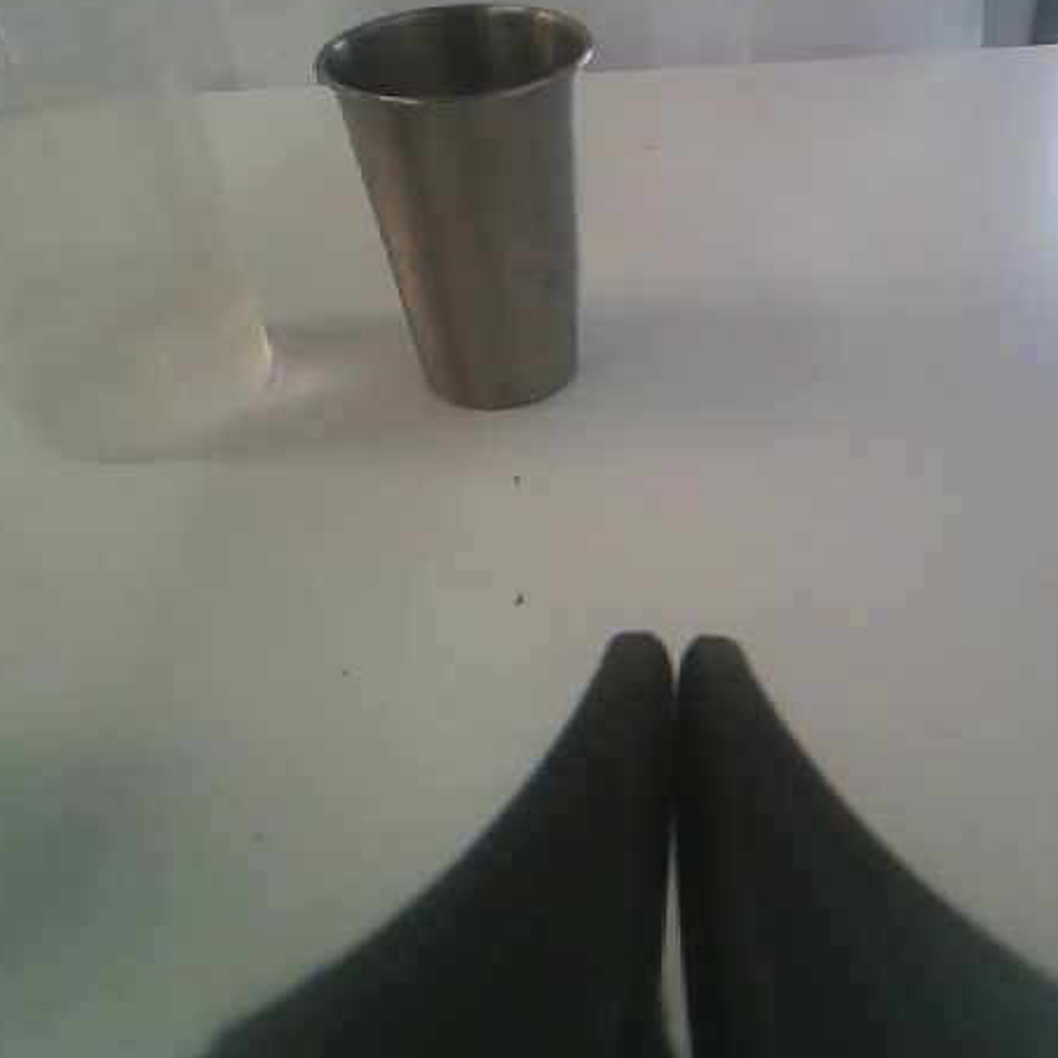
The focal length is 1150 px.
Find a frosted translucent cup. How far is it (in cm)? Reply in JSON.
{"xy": [87, 261], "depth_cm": 37.6}
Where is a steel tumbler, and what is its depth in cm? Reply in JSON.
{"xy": [463, 200], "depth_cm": 36.7}
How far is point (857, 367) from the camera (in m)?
0.441
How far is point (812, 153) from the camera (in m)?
0.609
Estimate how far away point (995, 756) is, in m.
0.293
